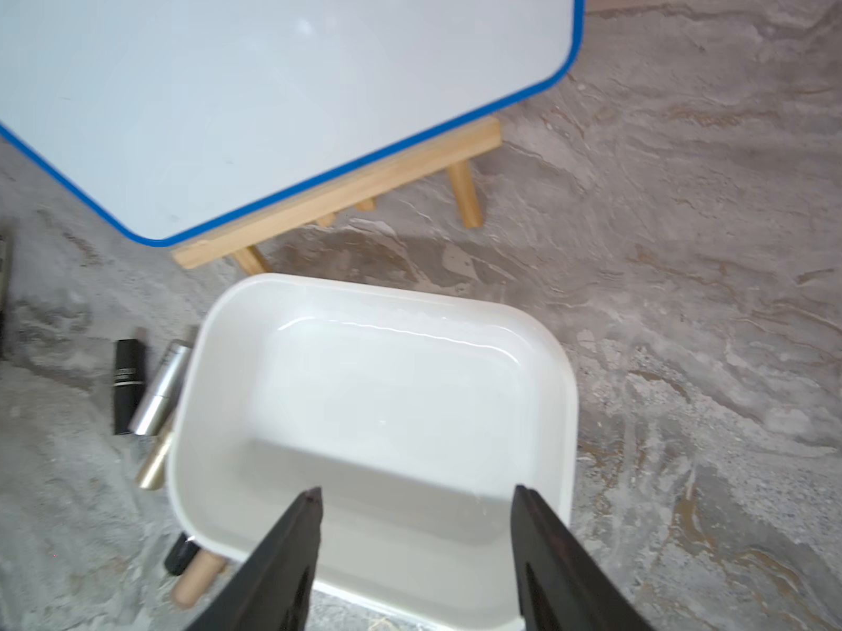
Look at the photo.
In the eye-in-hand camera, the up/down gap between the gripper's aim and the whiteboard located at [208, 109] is nine centimetres up.
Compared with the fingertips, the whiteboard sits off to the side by twelve centimetres left.
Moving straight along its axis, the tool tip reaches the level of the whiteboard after fifteen centimetres.
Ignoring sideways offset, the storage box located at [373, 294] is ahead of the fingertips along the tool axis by fourteen centimetres.
